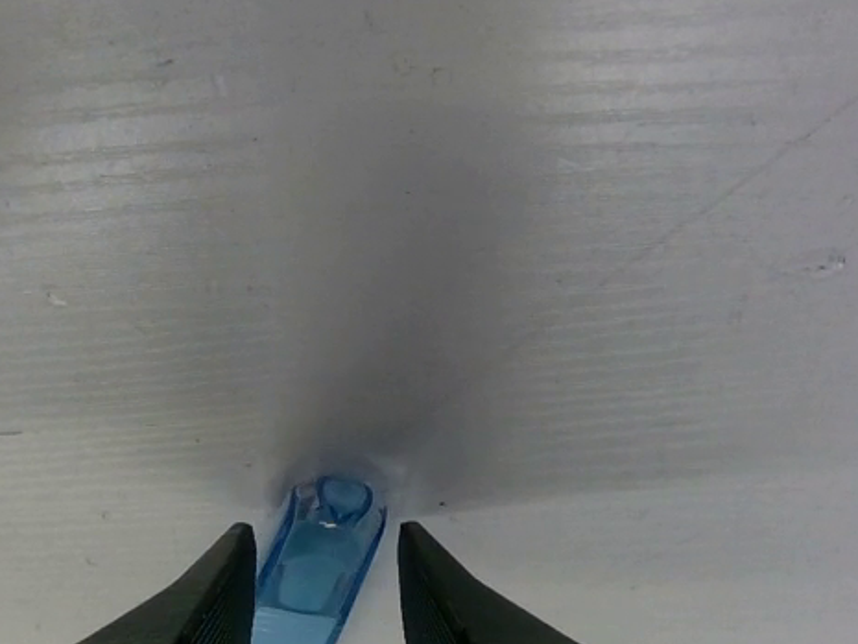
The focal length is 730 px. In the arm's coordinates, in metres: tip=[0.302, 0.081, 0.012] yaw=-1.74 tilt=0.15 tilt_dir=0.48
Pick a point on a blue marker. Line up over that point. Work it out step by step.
Blue marker: at (320, 574)
Going straight down, the gripper lands at: (327, 515)
Error right in the picture ≈ -0.001 m
Error up in the picture ≈ -0.013 m
Picture right, in the arm's axes = (cos(yaw), sin(yaw)) = (cos(-1.74), sin(-1.74)) = (-0.168, -0.986)
Picture up, in the arm's axes = (-sin(yaw), cos(yaw)) = (0.986, -0.168)
Move = error right * picture right + error up * picture up = -0.001 * (-0.168, -0.986) + (-0.013) * (0.986, -0.168) = (-0.013, 0.003) m
Goal = tip + move = (0.302, 0.081) + (-0.013, 0.003) = (0.289, 0.084) m
Length of the move = sqrt((-0.013)^2 + 0.003^2) = 0.013 m
Already lined up (within 0.02 m)? 0.013 < 0.02, so yes
